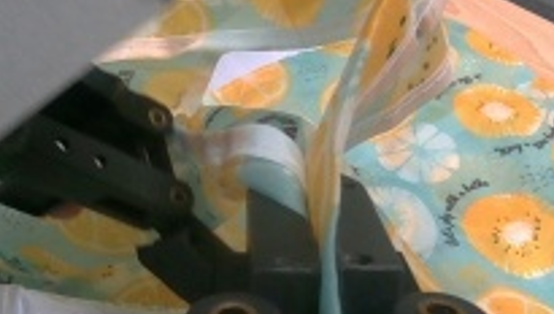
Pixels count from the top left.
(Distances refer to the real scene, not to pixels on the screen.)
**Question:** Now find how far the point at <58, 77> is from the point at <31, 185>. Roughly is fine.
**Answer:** 0.05 m

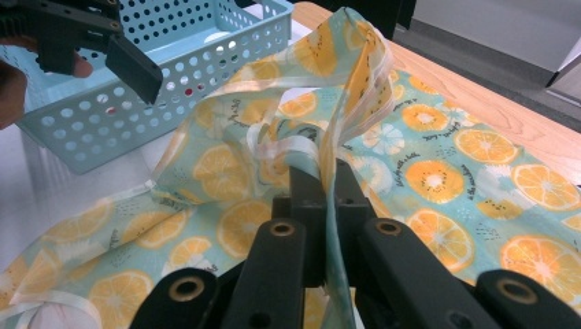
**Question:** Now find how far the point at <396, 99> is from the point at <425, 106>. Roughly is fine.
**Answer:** 0.03 m

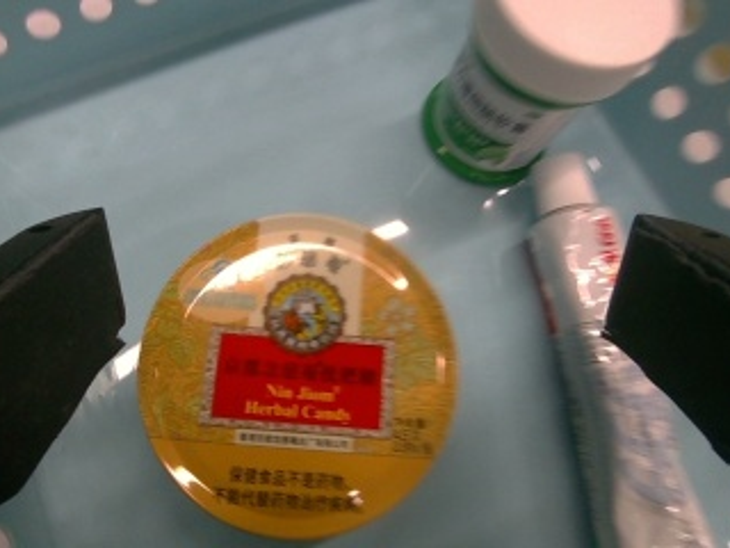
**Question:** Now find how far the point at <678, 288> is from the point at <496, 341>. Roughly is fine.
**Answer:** 0.08 m

